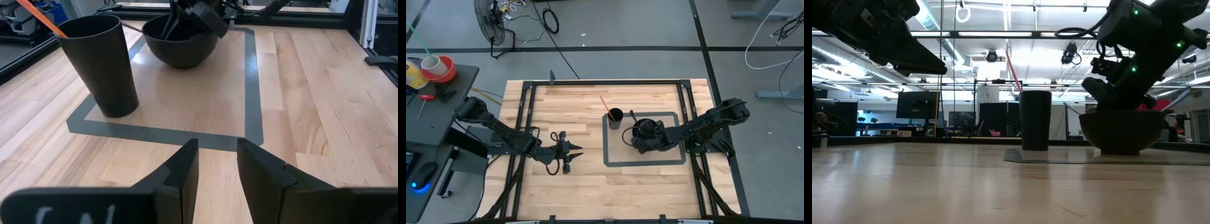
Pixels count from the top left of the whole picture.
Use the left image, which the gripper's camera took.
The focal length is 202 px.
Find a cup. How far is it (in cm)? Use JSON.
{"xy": [101, 62], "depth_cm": 24.5}
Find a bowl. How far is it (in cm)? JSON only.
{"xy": [180, 46], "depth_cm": 34.1}
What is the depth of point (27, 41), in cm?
274.0
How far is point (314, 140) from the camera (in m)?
0.28
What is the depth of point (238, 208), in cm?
21.6
